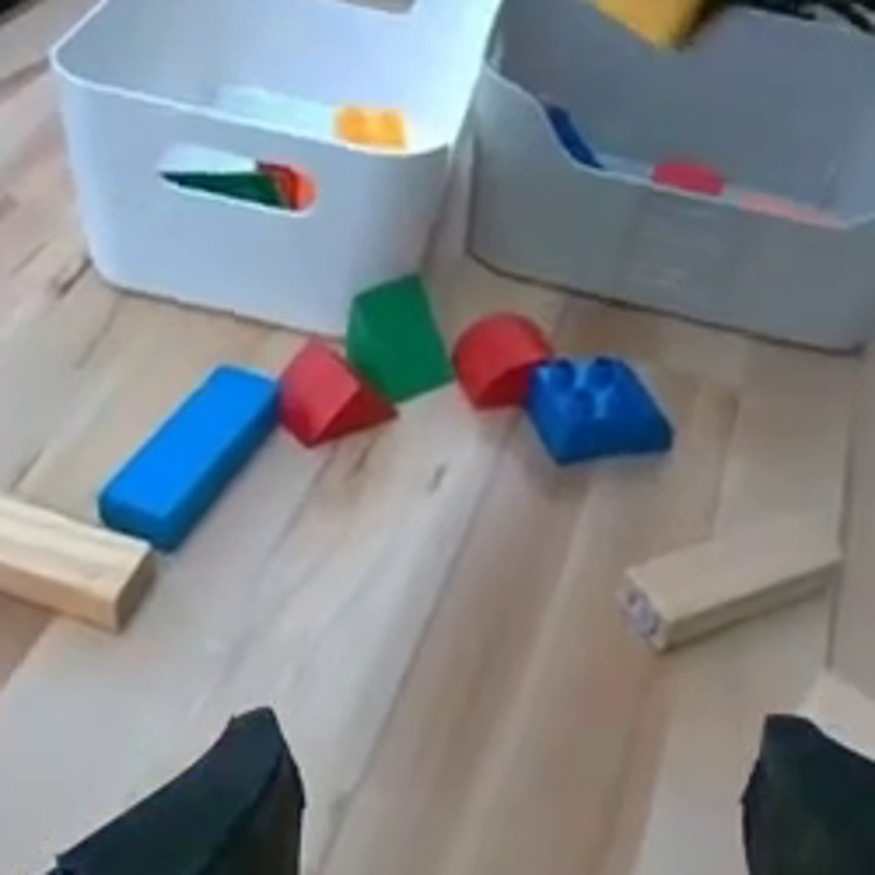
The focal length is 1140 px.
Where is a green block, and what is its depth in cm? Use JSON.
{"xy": [397, 355], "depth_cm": 40.7}
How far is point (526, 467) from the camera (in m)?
0.399
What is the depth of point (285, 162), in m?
0.375
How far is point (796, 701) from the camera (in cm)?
34.5
